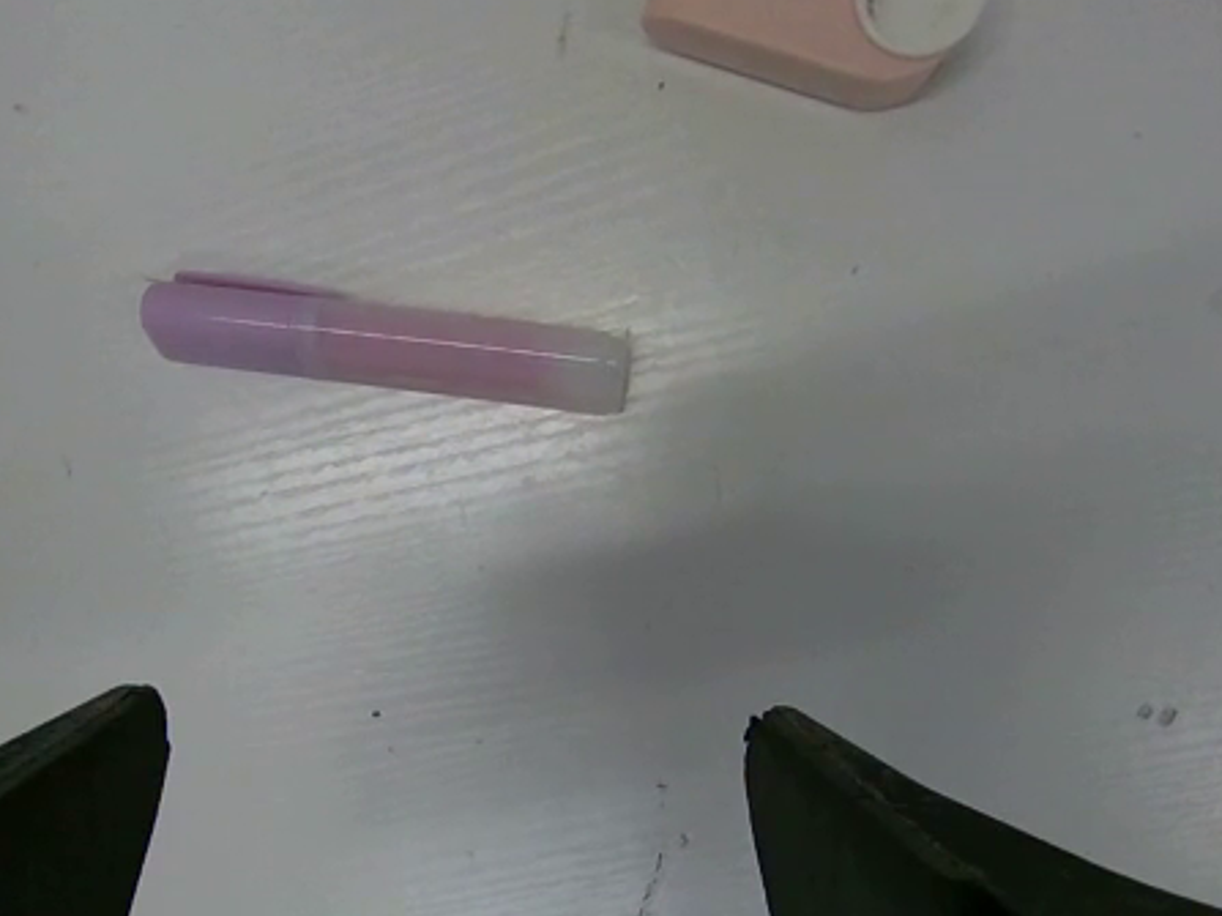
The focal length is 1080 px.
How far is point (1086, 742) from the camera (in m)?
0.255
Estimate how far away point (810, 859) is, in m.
0.118
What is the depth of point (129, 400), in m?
0.282
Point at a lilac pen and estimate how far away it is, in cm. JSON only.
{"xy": [203, 318], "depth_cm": 25.8}
